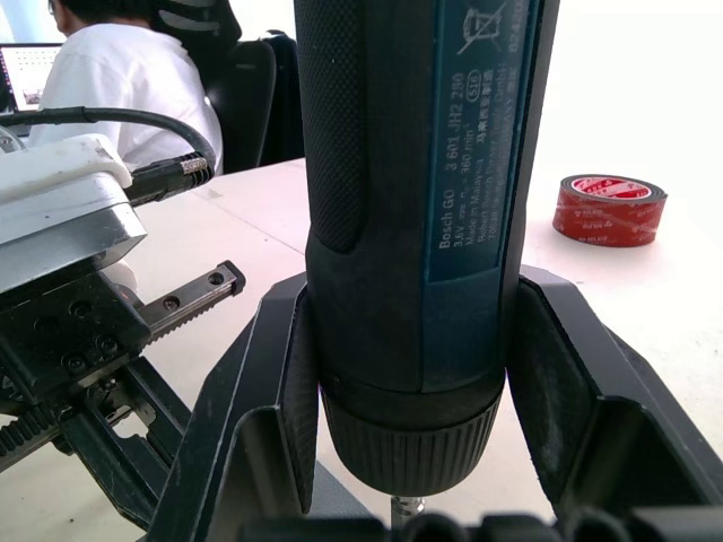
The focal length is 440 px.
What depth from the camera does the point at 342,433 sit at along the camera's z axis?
0.088 metres

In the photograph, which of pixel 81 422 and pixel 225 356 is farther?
pixel 81 422

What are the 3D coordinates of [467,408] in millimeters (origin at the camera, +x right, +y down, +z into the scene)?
(18, 25, 76)

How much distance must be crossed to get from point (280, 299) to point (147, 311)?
3.55 inches

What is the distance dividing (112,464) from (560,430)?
4.69 inches

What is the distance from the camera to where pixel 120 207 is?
0.105 meters

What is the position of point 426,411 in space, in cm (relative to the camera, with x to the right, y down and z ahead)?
(1.1, 2.5, 7.5)

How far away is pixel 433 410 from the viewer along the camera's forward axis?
75mm

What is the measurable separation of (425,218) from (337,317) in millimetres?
23

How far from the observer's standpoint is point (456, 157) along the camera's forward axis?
5.9cm

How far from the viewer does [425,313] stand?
0.067m

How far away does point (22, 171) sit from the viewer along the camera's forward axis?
96 mm

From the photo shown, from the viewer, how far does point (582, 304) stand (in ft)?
0.232

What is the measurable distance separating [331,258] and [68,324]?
97 millimetres

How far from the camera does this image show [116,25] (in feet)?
2.796

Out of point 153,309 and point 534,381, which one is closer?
point 534,381
